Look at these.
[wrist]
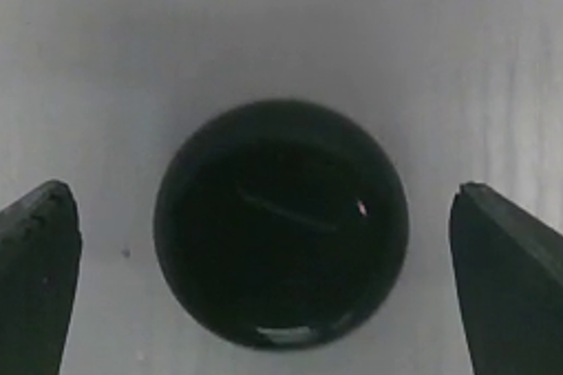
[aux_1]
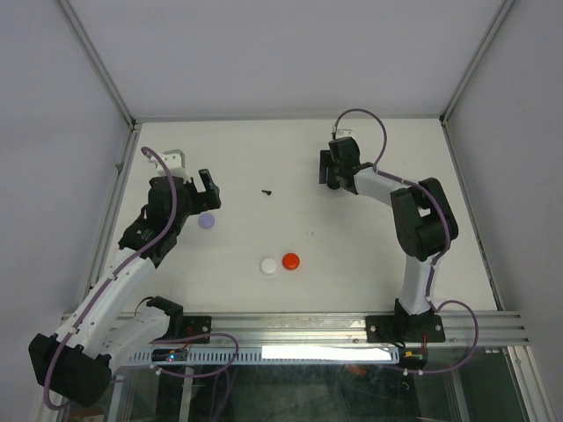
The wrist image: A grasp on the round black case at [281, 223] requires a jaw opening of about 4.8 cm.
